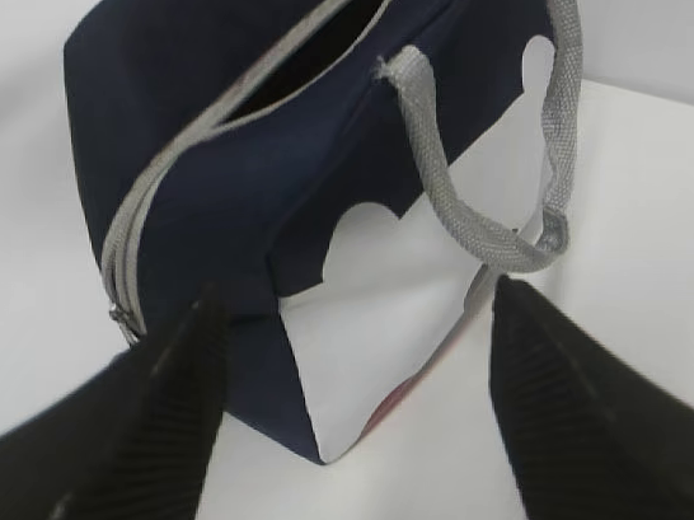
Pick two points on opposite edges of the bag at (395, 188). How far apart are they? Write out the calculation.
Real size ≈ 22.1 cm
Edge pixels: (79, 188), (570, 188)
Size in pixels = 570 - 79 = 491 px
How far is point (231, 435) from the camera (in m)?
0.311
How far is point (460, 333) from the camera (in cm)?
34.5
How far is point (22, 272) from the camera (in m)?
0.398
